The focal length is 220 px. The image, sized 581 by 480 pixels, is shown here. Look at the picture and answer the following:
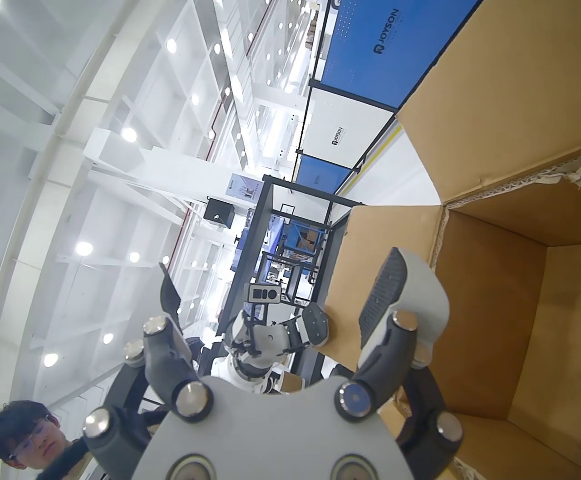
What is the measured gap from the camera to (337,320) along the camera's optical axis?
303 mm

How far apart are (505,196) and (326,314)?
0.240m

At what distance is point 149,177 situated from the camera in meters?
3.600

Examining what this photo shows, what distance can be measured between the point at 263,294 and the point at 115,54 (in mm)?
4253

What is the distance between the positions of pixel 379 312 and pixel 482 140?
0.193 metres

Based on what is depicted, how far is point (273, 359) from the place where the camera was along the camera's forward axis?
1.047 feet

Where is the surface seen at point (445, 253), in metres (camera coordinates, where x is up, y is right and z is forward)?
(-0.012, 0.185, 0.244)

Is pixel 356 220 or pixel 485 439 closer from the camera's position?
pixel 485 439

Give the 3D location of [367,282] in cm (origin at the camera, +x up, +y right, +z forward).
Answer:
(-5.3, 10.8, 28.5)

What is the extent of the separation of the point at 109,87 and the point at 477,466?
14.011 feet

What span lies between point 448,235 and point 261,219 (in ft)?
1.972

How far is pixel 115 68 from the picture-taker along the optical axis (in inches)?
107.58

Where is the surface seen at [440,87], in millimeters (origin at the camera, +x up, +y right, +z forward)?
(138, 137, 177)

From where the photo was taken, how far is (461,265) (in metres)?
0.243

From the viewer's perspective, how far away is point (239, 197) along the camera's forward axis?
11.957 feet

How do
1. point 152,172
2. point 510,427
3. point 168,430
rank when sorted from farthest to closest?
point 152,172 → point 510,427 → point 168,430

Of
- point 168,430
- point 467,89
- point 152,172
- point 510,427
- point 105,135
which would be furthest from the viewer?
point 152,172

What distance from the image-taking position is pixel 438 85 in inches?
7.02

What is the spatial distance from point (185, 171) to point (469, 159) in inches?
159.48

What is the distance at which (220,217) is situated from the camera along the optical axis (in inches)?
144.70

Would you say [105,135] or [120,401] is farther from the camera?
[105,135]

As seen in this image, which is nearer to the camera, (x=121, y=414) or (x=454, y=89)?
(x=121, y=414)

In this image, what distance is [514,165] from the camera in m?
0.156
